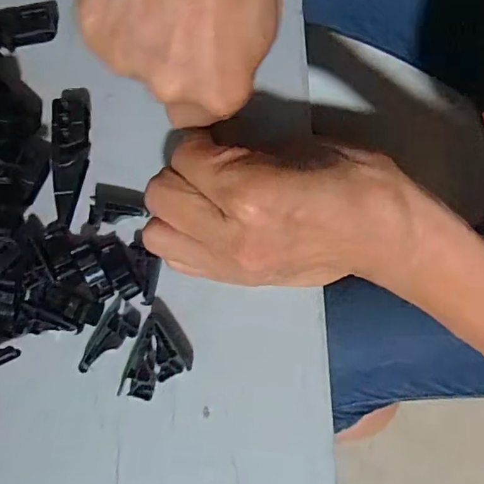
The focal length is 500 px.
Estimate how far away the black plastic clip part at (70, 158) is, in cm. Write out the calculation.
Edges: (71, 89), (68, 228)
Actual size ~ 7.1 cm
Size in pixels = sqrt((71 - 68)**2 + (228 - 89)**2) = 139 px
Distance from the camera = focal length * actual size / size in pixels = 500 * 7.1 / 139 = 25.5 cm
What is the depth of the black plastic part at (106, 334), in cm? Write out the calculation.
Edges: (134, 306), (80, 372)
Actual size ~ 3.9 cm
Size in pixels = sqrt((134 - 80)**2 + (372 - 306)**2) = 85 px
Distance from the camera = focal length * actual size / size in pixels = 500 * 3.9 / 85 = 22.9 cm
